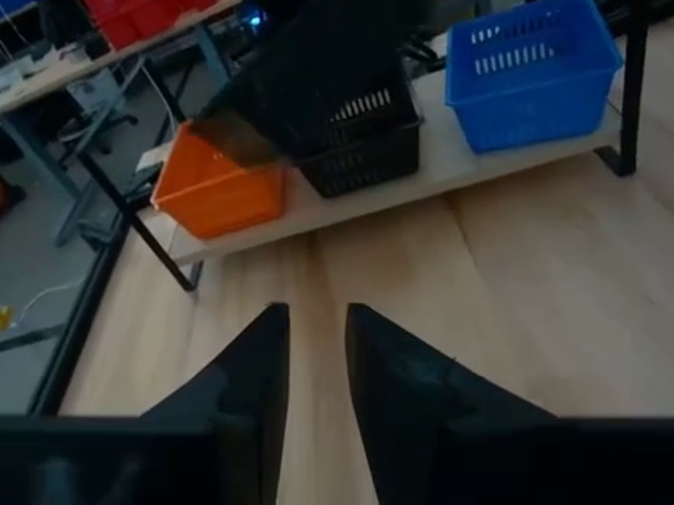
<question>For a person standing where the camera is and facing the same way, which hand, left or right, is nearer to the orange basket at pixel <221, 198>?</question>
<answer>Left</answer>
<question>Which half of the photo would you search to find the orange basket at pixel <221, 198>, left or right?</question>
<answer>Left</answer>
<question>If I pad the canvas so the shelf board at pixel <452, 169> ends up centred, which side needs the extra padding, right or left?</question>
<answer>Right</answer>
